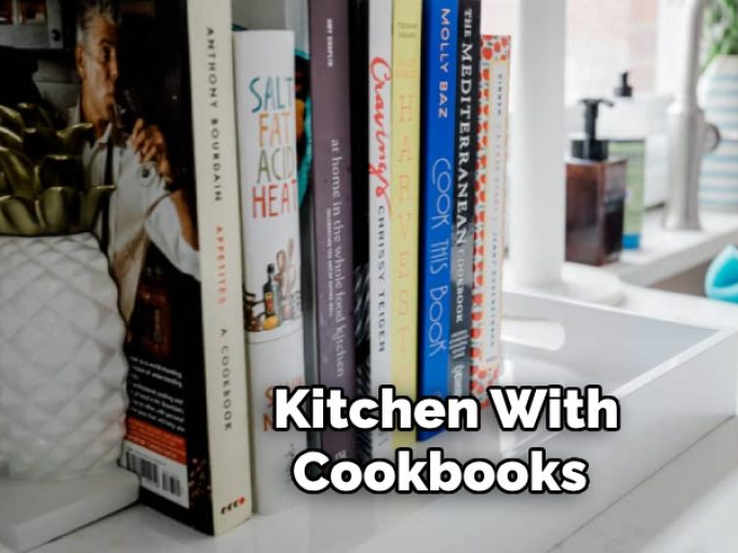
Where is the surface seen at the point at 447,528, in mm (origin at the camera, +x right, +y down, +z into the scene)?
(40, 128, 509)

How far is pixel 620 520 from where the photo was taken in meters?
0.60

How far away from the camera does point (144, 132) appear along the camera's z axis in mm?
470

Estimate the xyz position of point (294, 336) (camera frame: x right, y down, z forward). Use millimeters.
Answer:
(-38, 30, 511)

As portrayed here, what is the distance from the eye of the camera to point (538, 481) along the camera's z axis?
1.85 ft

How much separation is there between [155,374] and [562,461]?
23cm

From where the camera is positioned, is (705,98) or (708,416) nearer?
(708,416)

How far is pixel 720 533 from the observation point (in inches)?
22.8

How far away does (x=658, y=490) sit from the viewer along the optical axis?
64cm

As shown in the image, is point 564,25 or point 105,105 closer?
point 105,105

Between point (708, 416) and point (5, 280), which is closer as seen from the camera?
point (5, 280)

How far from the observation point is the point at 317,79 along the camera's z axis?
0.50 metres

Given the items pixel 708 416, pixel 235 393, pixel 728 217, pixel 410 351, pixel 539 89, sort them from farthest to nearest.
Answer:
pixel 728 217, pixel 539 89, pixel 708 416, pixel 410 351, pixel 235 393

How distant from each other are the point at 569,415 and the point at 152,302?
263mm

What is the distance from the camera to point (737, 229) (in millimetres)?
1448

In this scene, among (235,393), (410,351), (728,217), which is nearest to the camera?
(235,393)

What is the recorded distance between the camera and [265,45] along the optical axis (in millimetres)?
461

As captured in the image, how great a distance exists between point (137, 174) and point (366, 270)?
13 centimetres

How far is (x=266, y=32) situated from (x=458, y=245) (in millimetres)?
192

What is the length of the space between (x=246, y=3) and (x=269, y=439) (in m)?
0.22

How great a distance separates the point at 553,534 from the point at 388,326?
0.50ft

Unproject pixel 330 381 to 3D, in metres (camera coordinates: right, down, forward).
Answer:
(-0.02, 0.06, 0.54)

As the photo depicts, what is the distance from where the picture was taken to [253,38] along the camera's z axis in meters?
0.46
